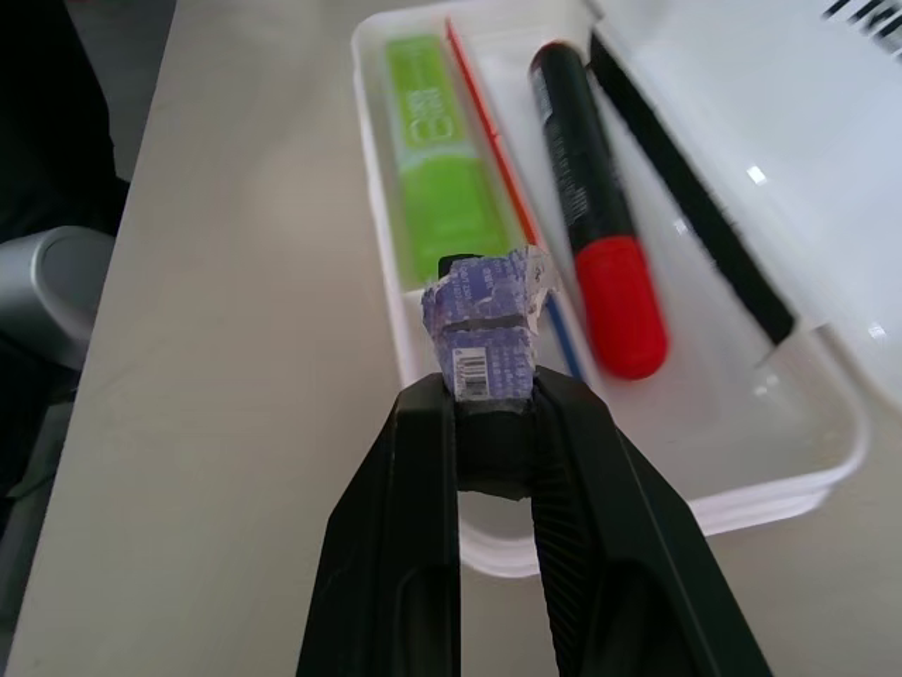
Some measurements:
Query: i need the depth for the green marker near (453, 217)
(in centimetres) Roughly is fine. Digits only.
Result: 15
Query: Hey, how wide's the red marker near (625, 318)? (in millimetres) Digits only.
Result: 17
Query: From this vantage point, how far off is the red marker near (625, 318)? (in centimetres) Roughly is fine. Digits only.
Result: 13
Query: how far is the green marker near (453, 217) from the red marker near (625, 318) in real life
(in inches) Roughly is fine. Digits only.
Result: 2
